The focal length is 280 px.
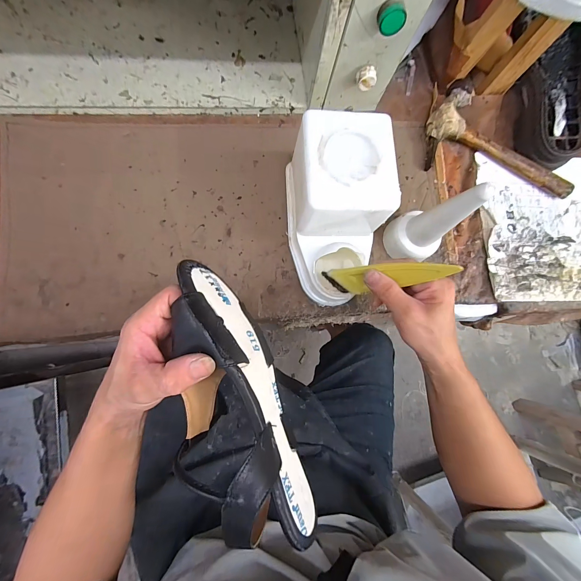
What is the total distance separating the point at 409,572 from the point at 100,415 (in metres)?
0.287

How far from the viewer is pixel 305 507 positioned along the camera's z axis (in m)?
0.221

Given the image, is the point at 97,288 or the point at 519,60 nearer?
the point at 97,288

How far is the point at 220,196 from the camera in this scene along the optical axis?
1.289ft

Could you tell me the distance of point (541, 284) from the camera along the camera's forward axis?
1.373 feet

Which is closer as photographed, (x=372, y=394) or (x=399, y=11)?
(x=399, y=11)

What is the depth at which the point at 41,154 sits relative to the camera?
366 mm

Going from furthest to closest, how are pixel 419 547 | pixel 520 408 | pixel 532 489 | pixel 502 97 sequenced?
1. pixel 520 408
2. pixel 502 97
3. pixel 532 489
4. pixel 419 547

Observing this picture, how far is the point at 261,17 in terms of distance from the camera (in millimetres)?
435

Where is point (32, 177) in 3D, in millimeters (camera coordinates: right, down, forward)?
(-327, -143, 360)

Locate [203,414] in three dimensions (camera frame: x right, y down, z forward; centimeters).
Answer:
(-7.4, 10.5, 24.1)

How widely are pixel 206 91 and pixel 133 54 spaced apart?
11.1cm

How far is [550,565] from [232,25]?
0.732 meters

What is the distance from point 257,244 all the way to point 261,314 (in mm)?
95

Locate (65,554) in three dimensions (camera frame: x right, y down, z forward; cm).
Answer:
(-20.1, 23.6, 25.4)

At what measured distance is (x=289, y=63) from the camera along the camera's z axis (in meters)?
0.428

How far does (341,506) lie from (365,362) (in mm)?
271

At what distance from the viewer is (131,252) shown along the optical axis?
0.367m

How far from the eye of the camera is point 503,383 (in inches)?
43.65

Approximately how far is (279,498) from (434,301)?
0.212 metres

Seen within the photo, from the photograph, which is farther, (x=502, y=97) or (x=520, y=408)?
(x=520, y=408)

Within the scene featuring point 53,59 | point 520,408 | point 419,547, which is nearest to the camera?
point 419,547

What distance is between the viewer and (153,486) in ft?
1.359
